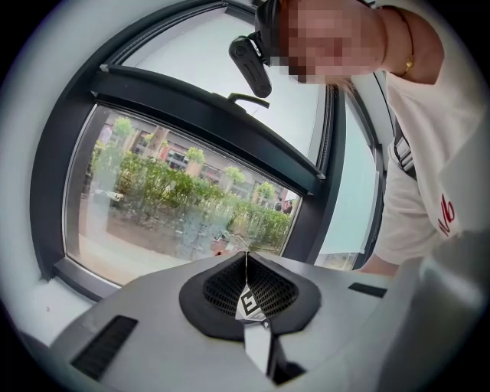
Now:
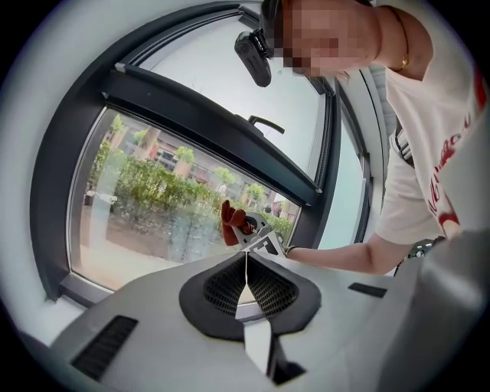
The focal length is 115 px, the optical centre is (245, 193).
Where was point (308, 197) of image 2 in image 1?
[310, 185]
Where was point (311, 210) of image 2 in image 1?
[313, 200]
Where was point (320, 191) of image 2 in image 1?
[323, 176]
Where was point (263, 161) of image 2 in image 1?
[247, 137]
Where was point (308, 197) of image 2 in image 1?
[310, 186]
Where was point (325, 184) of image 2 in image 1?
[328, 169]
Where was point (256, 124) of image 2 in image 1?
[238, 102]
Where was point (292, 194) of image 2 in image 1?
[290, 179]
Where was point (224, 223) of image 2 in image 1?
moved
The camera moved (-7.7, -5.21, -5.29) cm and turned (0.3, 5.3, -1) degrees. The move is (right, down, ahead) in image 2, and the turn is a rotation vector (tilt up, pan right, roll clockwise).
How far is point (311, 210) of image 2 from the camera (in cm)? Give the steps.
Match in image 1: (313, 200)
Lens distortion: too large to triangulate
Depth ≈ 53.0 cm
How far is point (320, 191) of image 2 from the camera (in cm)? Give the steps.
Match in image 1: (323, 176)
Lens distortion: too large to triangulate
Depth ≈ 50.7 cm
